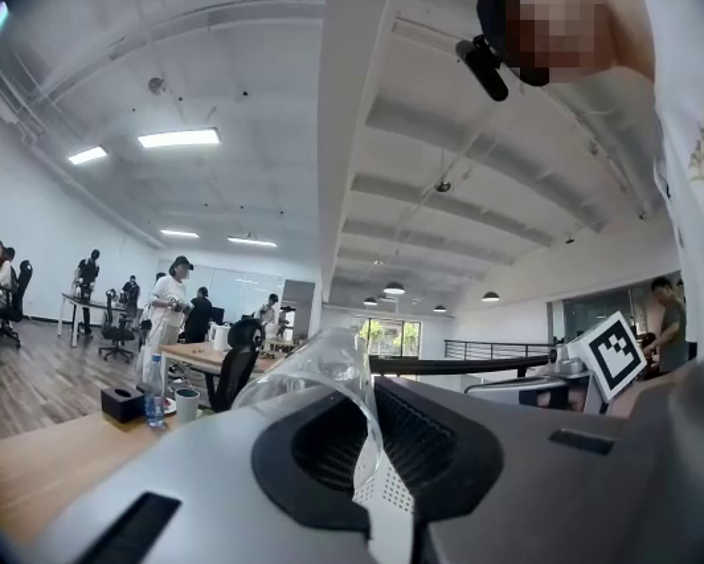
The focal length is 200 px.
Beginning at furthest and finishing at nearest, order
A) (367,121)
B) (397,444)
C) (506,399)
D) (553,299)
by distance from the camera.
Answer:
(553,299) → (367,121) → (506,399) → (397,444)

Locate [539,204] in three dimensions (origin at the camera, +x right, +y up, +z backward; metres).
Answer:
(3.607, 1.527, -2.811)

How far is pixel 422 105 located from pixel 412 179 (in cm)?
136.8

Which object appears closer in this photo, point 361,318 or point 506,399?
point 506,399

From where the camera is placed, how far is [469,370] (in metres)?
1.06

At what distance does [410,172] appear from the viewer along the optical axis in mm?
2942

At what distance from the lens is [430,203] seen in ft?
11.29

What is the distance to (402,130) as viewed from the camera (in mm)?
2033

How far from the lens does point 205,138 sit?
1.55 meters

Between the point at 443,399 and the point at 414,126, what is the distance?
289.8 centimetres

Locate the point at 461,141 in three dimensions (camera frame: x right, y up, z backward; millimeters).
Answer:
(1408, 1876, -2091)

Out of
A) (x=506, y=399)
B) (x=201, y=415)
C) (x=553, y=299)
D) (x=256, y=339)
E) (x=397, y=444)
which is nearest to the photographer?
(x=397, y=444)

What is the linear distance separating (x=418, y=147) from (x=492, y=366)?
2805mm

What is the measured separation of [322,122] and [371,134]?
6.333 ft

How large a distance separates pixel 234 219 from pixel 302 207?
6.958ft

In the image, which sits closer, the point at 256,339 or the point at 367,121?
the point at 256,339

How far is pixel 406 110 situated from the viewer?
73.91 inches

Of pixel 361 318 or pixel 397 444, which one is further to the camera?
pixel 361 318

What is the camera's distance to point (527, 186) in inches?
88.03

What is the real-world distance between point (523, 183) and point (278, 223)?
5201mm

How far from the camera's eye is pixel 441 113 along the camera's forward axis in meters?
1.80

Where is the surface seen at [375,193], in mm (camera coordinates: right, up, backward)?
(386, 1528, -3279)

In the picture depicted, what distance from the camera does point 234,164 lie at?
2.96m
